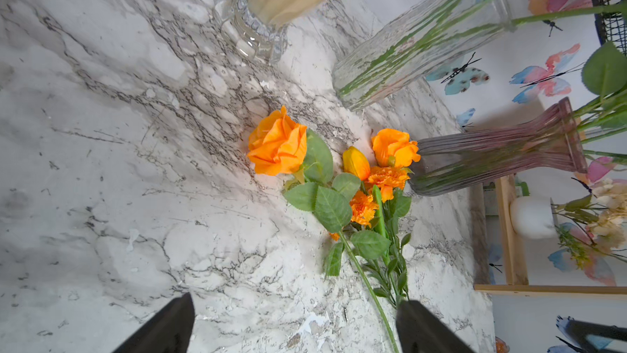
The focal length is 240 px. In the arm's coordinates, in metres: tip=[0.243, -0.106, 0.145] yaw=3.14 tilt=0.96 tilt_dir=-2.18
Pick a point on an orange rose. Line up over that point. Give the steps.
Orange rose: at (278, 141)
Spot straight below the gripper: (194, 277)
Error right in the picture ≈ 0.049 m
Error up in the picture ≈ 0.110 m
Picture right, in the arm's axes = (cos(yaw), sin(yaw)) = (cos(3.14), sin(3.14)) = (-1.000, 0.002)
Picture up, in the arm's axes = (-sin(yaw), cos(yaw)) = (-0.002, -1.000)
Move = error right * picture right + error up * picture up = 0.049 * (-1.000, 0.002) + 0.110 * (-0.002, -1.000) = (-0.049, -0.110) m
New position = tip + move = (0.243, -0.106) + (-0.049, -0.110) = (0.194, -0.216) m
Distance to move = sqrt((-0.049)^2 + (-0.110)^2) = 0.120 m
Lined up to begin with (within 0.02 m)? 0.120 >= 0.02, so no
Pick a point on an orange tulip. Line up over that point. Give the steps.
Orange tulip: at (355, 161)
Spot straight below the gripper: (194, 277)
Error right in the picture ≈ 0.178 m
Error up in the picture ≈ 0.121 m
Picture right, in the arm's axes = (cos(yaw), sin(yaw)) = (cos(3.14), sin(3.14)) = (-1.000, 0.002)
Picture up, in the arm's axes = (-sin(yaw), cos(yaw)) = (-0.002, -1.000)
Move = error right * picture right + error up * picture up = 0.178 * (-1.000, 0.002) + 0.121 * (-0.002, -1.000) = (-0.178, -0.121) m
New position = tip + move = (0.243, -0.106) + (-0.178, -0.121) = (0.065, -0.227) m
Distance to move = sqrt((-0.178)^2 + (-0.121)^2) = 0.215 m
Lined up to begin with (within 0.02 m)? 0.215 >= 0.02, so no
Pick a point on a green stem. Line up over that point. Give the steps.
Green stem: at (352, 257)
Spot straight below the gripper: (194, 277)
Error right in the picture ≈ 0.182 m
Error up in the picture ≈ 0.009 m
Picture right, in the arm's axes = (cos(yaw), sin(yaw)) = (cos(3.14), sin(3.14)) = (-1.000, 0.002)
Picture up, in the arm's axes = (-sin(yaw), cos(yaw)) = (-0.002, -1.000)
Move = error right * picture right + error up * picture up = 0.182 * (-1.000, 0.002) + 0.009 * (-0.002, -1.000) = (-0.182, -0.009) m
New position = tip + move = (0.243, -0.106) + (-0.182, -0.009) = (0.061, -0.115) m
Distance to move = sqrt((-0.182)^2 + (-0.009)^2) = 0.182 m
Lined up to begin with (within 0.02 m)? 0.182 >= 0.02, so no
